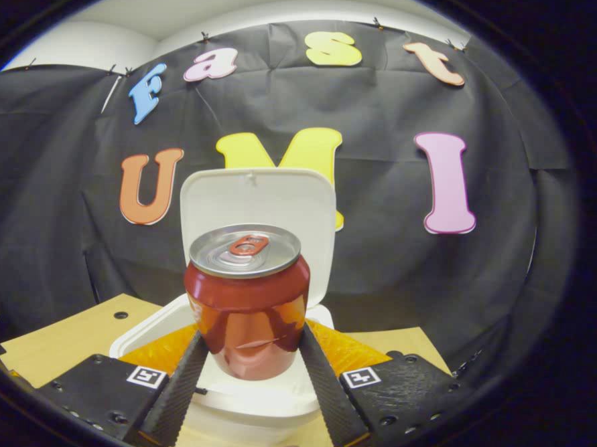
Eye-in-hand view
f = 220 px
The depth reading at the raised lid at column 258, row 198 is 24 centimeters.
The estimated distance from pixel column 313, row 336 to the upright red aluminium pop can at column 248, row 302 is 6 centimeters.
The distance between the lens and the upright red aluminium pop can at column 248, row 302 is 8 centimeters.
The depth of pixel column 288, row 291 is 9 centimeters.
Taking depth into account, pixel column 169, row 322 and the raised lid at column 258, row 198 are 20 centimeters apart.
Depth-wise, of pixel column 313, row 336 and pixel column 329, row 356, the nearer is pixel column 329, row 356.
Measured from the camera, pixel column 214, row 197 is 24 centimeters away.
